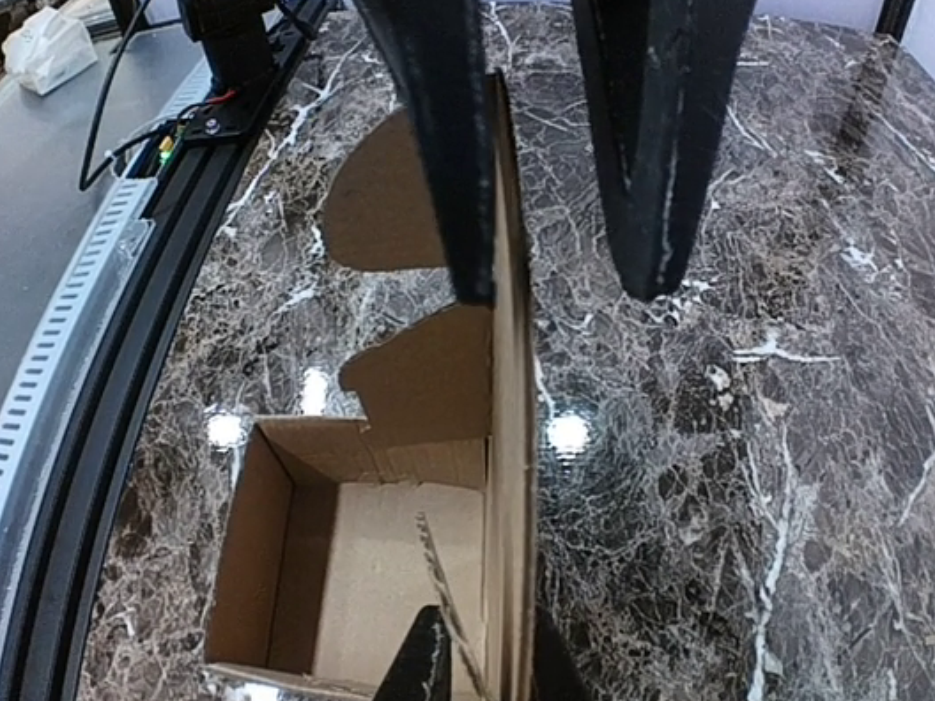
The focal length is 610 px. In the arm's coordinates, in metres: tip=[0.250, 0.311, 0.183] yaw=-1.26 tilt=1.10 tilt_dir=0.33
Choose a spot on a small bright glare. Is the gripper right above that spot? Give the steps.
Small bright glare: pixel (567, 431)
Going straight down, the gripper lands at: (497, 685)
Error right in the image ≈ 0.036 m
Error up in the image ≈ 0.126 m
Image right, in the arm's axes = (cos(yaw), sin(yaw)) = (cos(-1.26), sin(-1.26)) = (0.306, -0.952)
Image up, in the arm's axes = (-sin(yaw), cos(yaw)) = (0.952, 0.306)
Move = error right × image right + error up × image up = 0.036 × (0.306, -0.952) + 0.126 × (0.952, 0.306) = (0.131, 0.004) m
Goal = tip + move = (0.250, 0.311) + (0.131, 0.004) = (0.381, 0.315) m
Length of the move = √(0.131² + 0.004²) = 0.131 m
Lined up (within 0.02 m)? 0.131 ≥ 0.02, so no
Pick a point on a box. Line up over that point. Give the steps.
Box: pixel (324, 585)
Going straight down, the gripper lands at: (497, 685)
Error right in the image ≈ -0.080 m
Error up in the image ≈ 0.043 m
Image right, in the arm's axes = (cos(yaw), sin(yaw)) = (cos(-1.26), sin(-1.26)) = (0.306, -0.952)
Image up, in the arm's axes = (-sin(yaw), cos(yaw)) = (0.952, 0.306)
Move = error right × image right + error up × image up = -0.080 × (0.306, -0.952) + 0.043 × (0.952, 0.306) = (0.016, 0.089) m
Goal = tip + move = (0.250, 0.311) + (0.016, 0.089) = (0.266, 0.400) m
Length of the move = √(0.016² + 0.089²) = 0.090 m
Lined up to begin with (within 0.02 m)? 0.090 ≥ 0.02, so no
